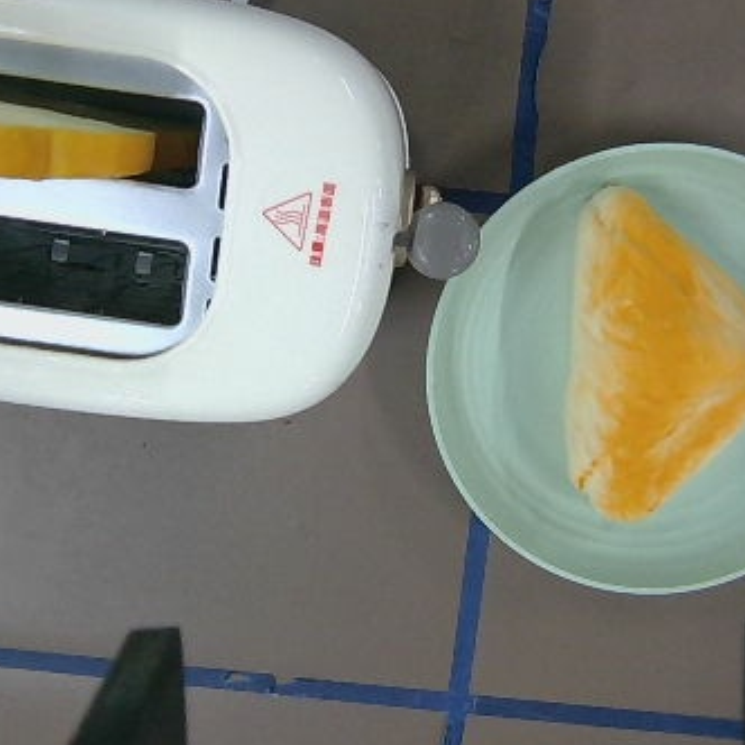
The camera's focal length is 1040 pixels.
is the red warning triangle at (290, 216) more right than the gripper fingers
No.
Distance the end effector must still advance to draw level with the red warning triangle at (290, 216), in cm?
15.3
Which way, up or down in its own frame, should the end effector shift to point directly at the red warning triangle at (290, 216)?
up
